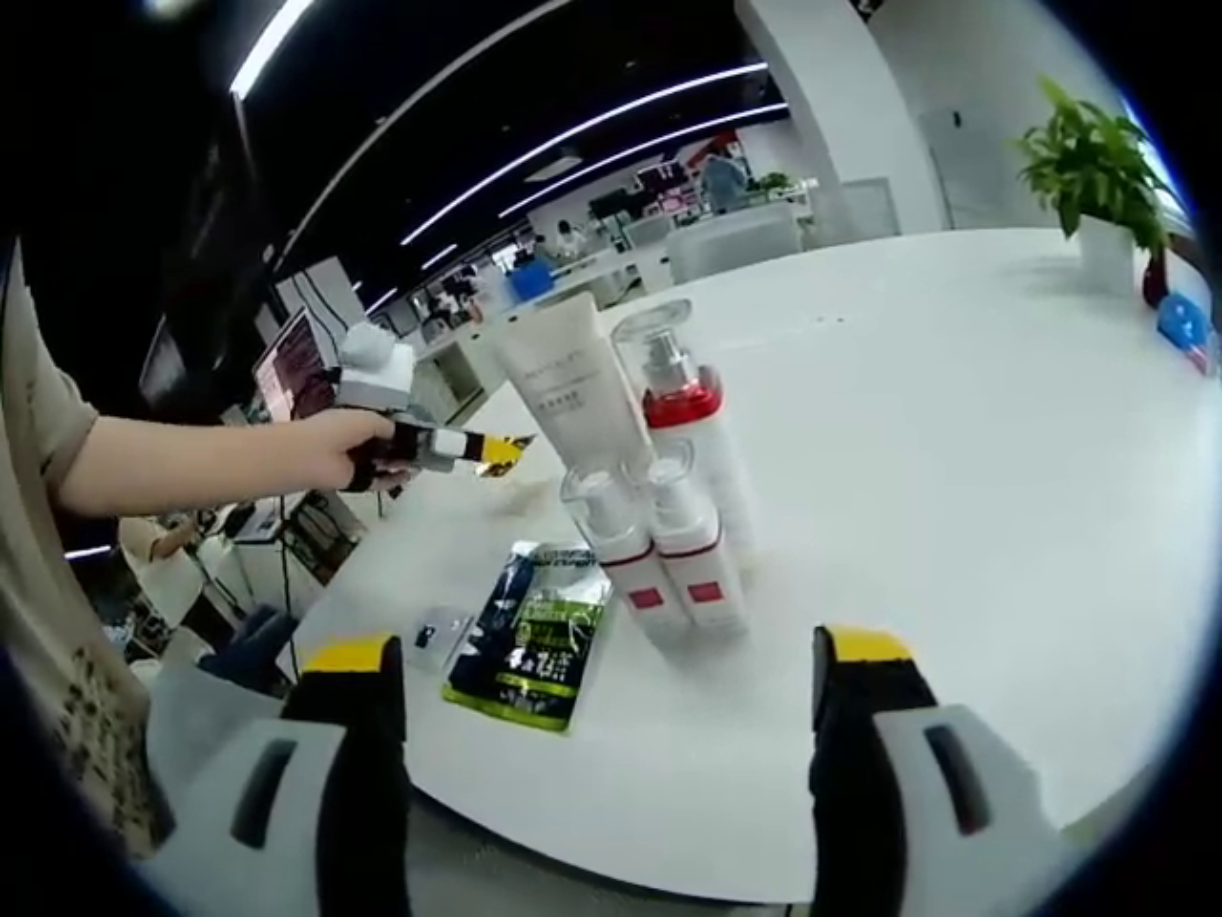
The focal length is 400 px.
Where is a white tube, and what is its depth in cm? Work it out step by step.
Pixel: (560, 383)
Opposite edges: (534, 416), (625, 376)
Apparent size = √((625 − 534)² + (416 − 376)²) = 99 px
Real size ≈ 5.1 cm
Distance = focal length × real size ÷ apparent size = 400 × 5.1 ÷ 99 = 20.6 cm
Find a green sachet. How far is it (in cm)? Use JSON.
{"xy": [535, 637], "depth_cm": 25.8}
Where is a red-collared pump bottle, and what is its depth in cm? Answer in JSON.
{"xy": [684, 411], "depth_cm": 17.7}
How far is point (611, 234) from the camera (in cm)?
438.2
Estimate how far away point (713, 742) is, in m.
0.155
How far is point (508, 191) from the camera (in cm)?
445.0
